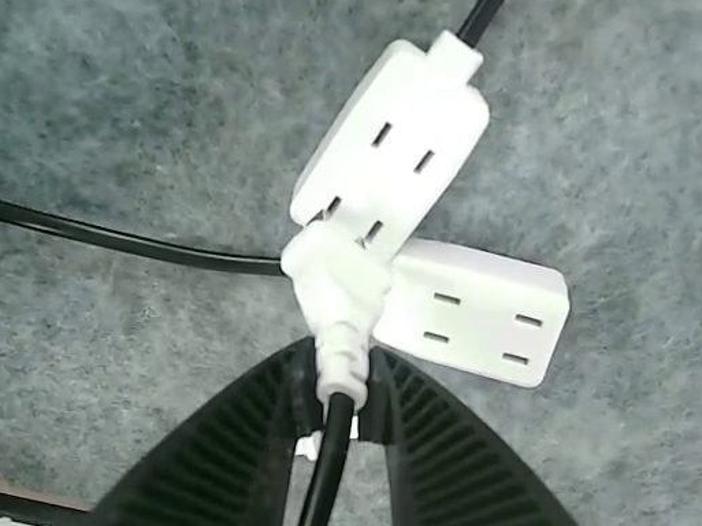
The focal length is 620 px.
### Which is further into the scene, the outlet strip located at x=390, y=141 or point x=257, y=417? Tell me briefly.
Looks like the outlet strip located at x=390, y=141.

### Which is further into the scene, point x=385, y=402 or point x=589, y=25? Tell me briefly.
Looks like point x=589, y=25.

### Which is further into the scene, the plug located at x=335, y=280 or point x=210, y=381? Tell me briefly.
Looks like point x=210, y=381.

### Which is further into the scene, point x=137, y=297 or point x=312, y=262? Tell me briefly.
Looks like point x=137, y=297.

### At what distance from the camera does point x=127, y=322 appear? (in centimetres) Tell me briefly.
About 19.6 cm.

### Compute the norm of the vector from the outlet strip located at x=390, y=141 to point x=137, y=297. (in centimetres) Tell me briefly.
roughly 9.7 cm

